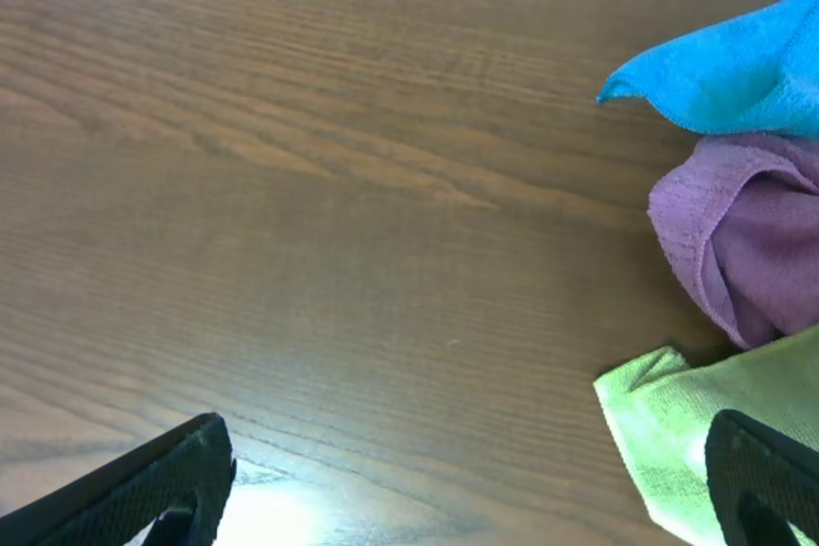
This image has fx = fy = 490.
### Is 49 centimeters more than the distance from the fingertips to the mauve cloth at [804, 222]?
Yes.

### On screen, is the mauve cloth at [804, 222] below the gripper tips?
No.

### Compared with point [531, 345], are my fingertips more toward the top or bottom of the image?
Bottom.

